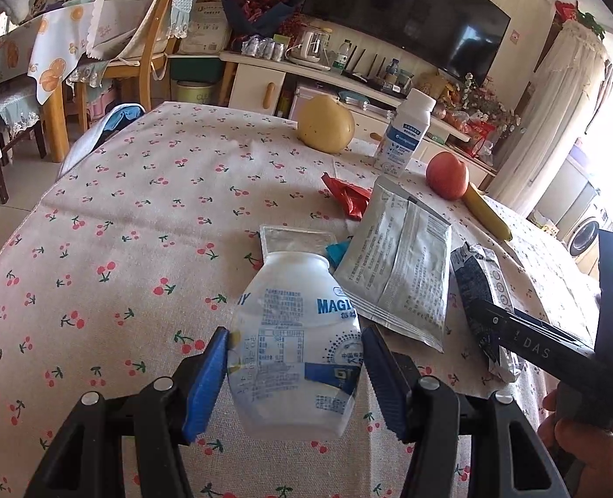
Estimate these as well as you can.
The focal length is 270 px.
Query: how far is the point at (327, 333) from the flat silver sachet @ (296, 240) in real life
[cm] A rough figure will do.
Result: I'd say 11 centimeters.
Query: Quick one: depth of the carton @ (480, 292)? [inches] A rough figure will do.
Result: Approximately 8 inches.
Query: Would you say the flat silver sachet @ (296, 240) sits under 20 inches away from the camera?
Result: yep
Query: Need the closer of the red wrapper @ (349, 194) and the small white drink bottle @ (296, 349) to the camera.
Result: The closer one is the small white drink bottle.
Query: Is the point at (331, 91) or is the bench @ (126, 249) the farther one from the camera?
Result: The point at (331, 91), it's more distant.
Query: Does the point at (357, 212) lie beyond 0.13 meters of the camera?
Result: yep
